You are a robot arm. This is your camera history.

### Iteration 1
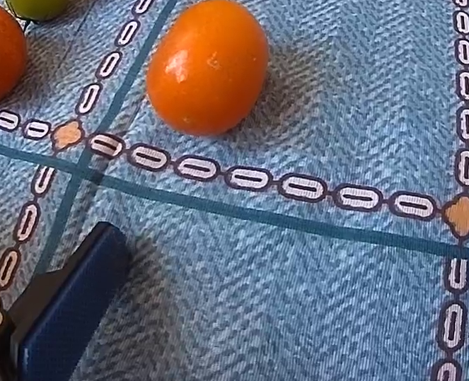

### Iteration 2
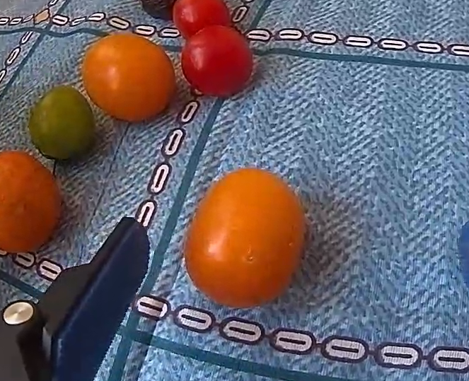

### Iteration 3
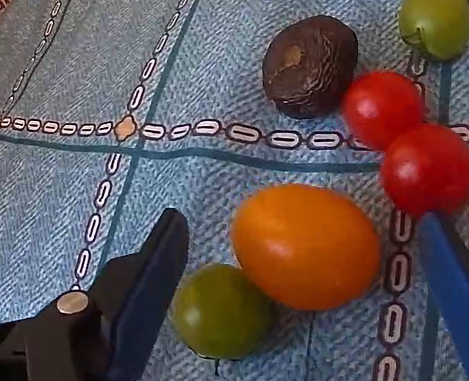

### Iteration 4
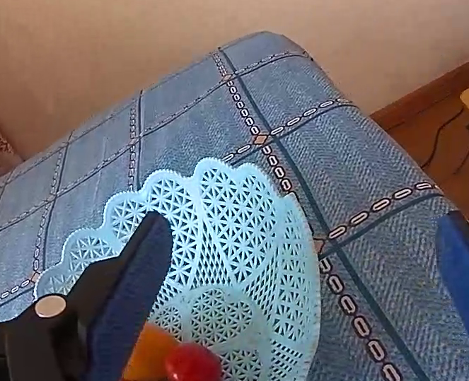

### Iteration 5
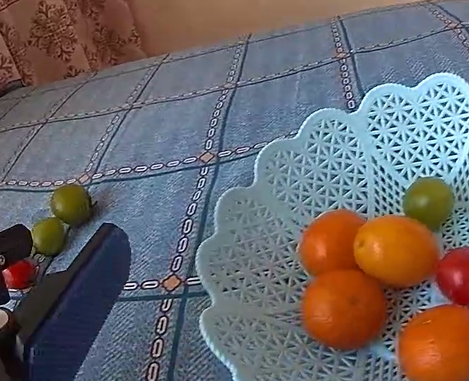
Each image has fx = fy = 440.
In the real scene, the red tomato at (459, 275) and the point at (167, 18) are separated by one hundred twenty-one centimetres, point to point.
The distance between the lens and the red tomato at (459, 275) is seventeen centimetres.
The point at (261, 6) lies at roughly one hundred fourteen centimetres from the camera.
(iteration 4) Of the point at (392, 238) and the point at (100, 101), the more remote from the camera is the point at (100, 101).
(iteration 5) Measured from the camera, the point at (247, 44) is fifty-five centimetres away.
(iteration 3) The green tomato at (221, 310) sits twelve centimetres from the camera.
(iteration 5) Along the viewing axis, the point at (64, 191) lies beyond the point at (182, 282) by seven centimetres.
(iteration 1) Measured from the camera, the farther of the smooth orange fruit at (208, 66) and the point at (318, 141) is the point at (318, 141).
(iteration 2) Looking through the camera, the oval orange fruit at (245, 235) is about eleven centimetres away.
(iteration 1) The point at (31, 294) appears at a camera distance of eight centimetres.
